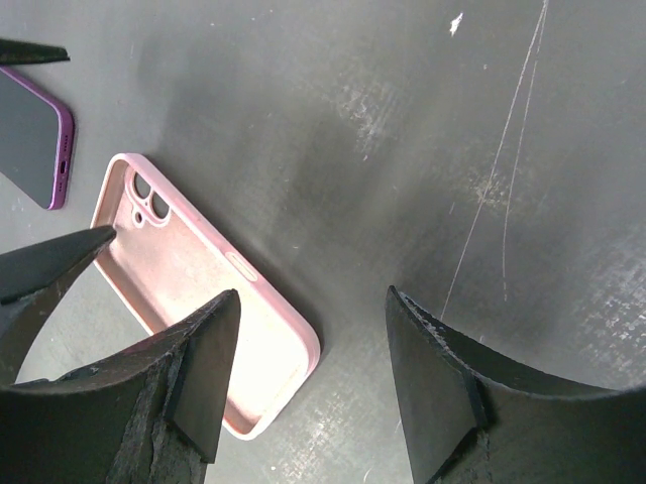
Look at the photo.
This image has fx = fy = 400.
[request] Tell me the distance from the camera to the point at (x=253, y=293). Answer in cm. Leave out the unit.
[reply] 18.1
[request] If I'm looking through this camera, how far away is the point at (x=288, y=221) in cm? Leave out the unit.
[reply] 17.1
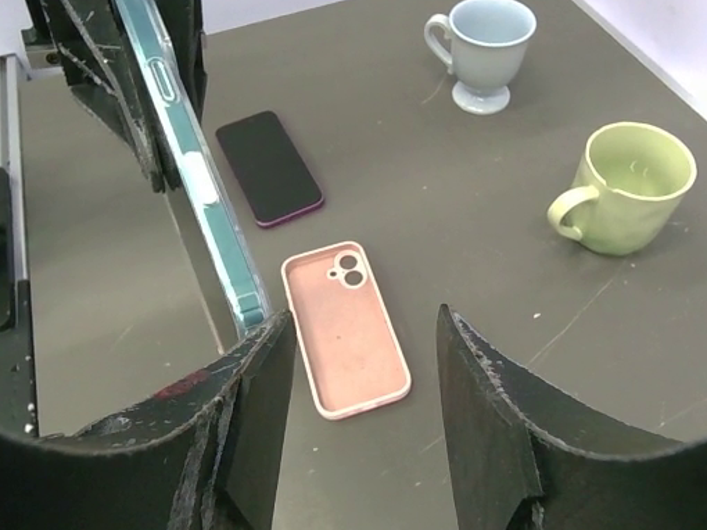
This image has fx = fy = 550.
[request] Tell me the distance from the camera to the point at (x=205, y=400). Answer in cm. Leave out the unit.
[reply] 8.7
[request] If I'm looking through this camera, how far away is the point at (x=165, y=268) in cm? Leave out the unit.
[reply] 50.3
